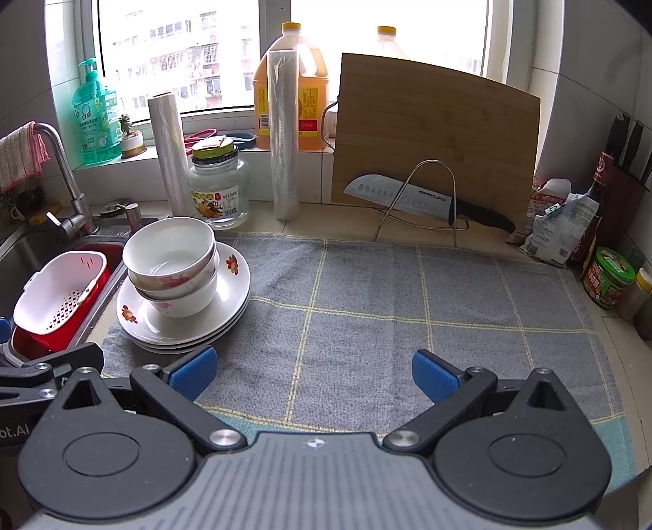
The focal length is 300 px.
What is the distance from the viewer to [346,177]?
18.31 inches

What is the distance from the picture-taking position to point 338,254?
1.549ft

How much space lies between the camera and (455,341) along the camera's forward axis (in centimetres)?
35.0

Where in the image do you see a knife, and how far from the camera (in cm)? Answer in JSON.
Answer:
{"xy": [428, 202], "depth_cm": 45.6}

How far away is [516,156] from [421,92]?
0.642ft

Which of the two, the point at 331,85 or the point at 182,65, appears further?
the point at 182,65

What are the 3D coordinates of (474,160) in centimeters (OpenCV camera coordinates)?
(26.0, -19.5, 42.2)

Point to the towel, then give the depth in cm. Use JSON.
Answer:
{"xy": [367, 306], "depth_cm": 39.3}

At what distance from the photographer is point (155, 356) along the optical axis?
326 millimetres

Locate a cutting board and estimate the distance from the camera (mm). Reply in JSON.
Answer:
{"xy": [436, 139], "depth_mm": 419}

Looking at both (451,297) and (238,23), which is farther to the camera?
(238,23)

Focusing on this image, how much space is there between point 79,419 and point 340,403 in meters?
0.278

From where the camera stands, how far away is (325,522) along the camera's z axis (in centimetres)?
3.3

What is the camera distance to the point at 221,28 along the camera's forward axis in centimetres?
48.5

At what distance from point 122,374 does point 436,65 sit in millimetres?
626

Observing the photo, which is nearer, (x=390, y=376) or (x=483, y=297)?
(x=390, y=376)

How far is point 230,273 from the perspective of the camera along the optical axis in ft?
1.310

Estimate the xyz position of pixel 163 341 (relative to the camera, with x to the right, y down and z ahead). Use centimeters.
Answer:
(-16.9, 6.9, 30.3)

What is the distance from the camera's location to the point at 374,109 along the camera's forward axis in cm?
41.4

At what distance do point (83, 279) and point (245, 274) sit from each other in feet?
1.324
